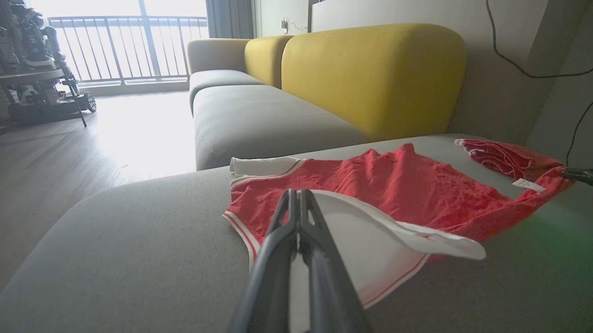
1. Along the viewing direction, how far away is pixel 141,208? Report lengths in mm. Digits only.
357
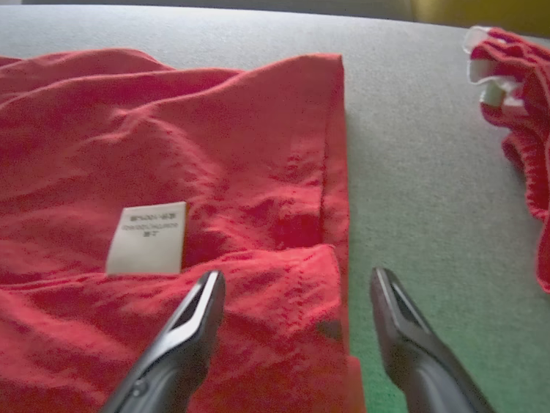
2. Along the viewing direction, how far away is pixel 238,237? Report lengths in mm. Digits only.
147
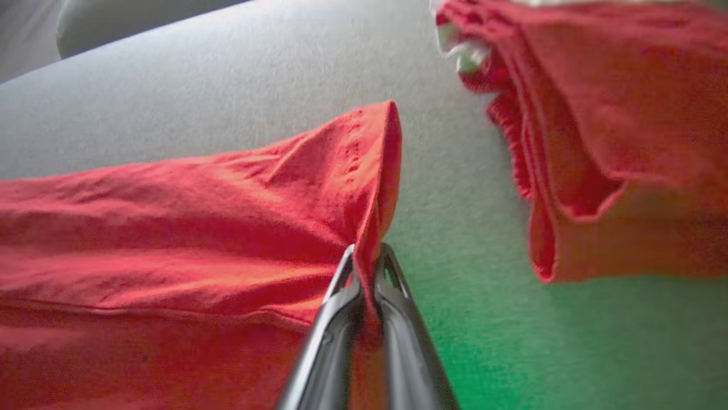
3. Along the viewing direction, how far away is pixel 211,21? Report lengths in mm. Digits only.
268
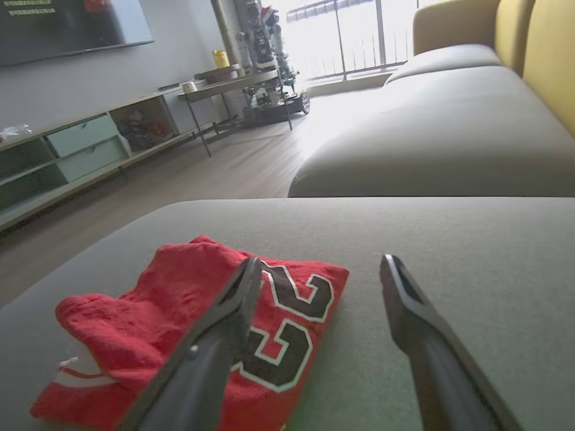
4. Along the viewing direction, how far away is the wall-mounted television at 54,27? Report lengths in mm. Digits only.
2124
